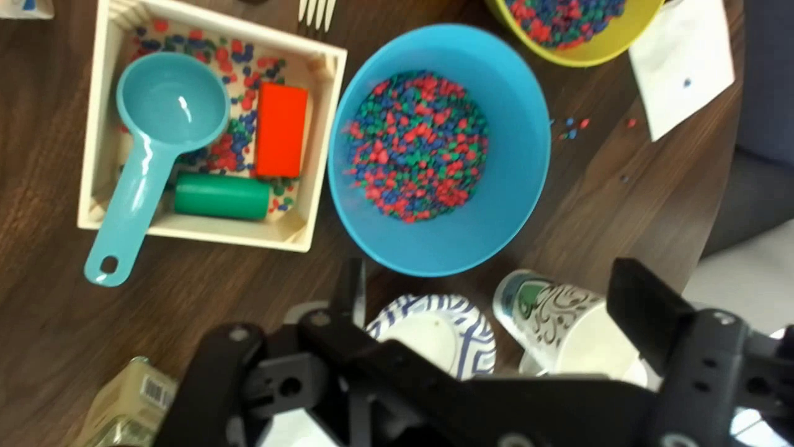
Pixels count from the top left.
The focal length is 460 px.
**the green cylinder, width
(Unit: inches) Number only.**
1.1

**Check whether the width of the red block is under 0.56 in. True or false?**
false

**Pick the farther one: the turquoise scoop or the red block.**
red block

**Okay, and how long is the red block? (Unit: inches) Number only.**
2.4

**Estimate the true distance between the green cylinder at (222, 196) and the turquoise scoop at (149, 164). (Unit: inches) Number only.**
2.2

